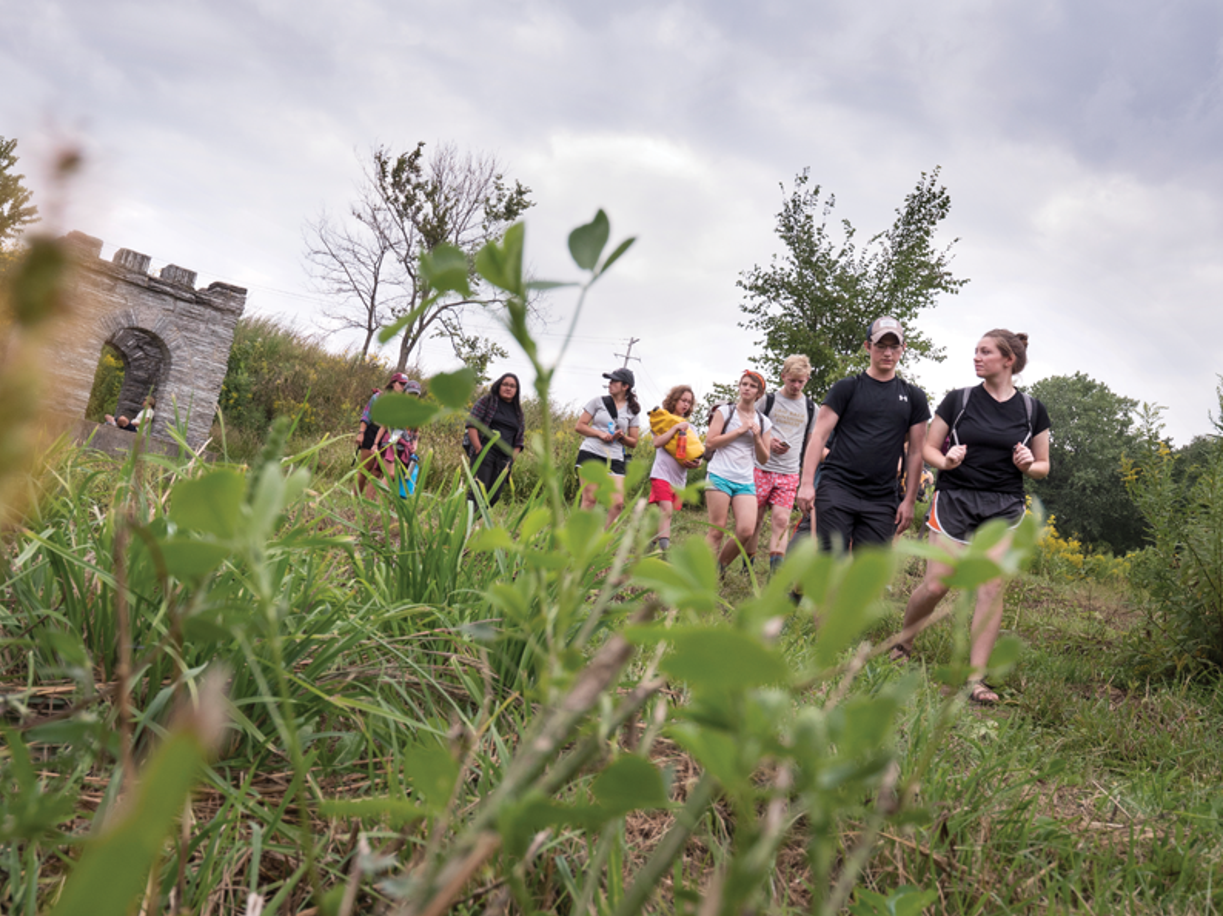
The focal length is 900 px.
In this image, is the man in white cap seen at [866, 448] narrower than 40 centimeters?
no
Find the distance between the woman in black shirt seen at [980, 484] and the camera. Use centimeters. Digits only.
444.1
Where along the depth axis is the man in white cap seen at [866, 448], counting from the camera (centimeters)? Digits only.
482.0
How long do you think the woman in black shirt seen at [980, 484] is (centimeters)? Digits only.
183.1
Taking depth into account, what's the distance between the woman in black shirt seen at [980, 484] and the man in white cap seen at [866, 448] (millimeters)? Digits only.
595
